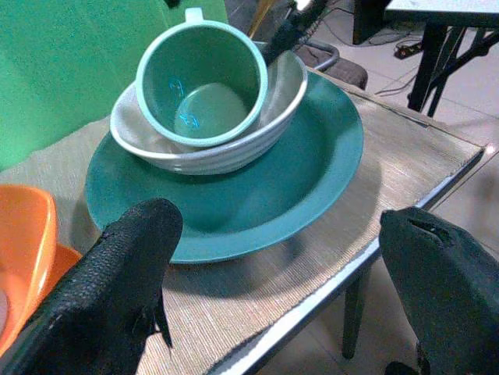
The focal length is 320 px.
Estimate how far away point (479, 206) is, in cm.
90.9
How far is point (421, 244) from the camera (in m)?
0.078
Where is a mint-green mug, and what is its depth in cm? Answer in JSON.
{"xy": [201, 81], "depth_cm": 24.3}
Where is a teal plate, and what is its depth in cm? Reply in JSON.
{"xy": [238, 212], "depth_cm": 24.0}
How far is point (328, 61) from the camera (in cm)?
85.7
